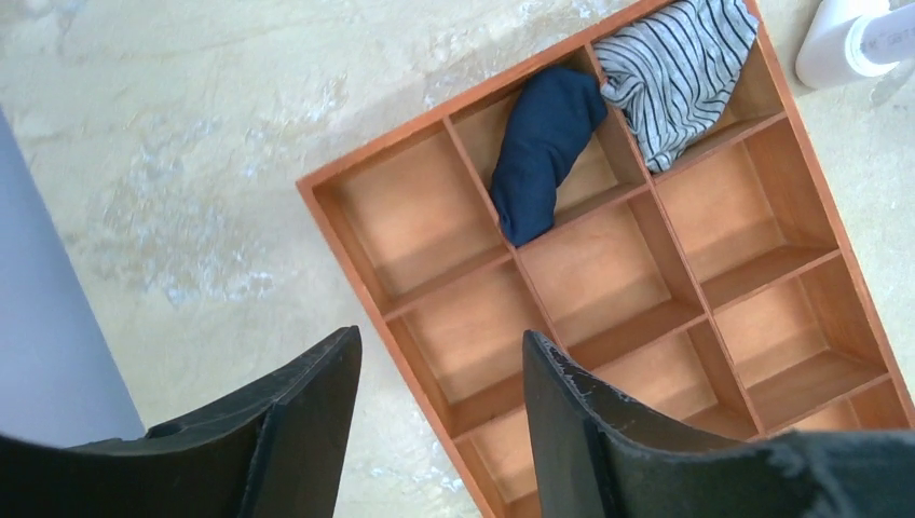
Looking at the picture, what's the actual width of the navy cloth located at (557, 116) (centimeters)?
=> I'd say 4.2 cm.
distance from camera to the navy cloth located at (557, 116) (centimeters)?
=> 24.9 cm, roughly.
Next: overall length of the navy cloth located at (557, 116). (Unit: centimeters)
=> It's about 9.2 cm long.
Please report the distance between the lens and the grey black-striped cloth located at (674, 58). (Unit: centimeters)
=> I'd say 24.4 cm.
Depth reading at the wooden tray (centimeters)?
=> I'd estimate 27.1 cm.
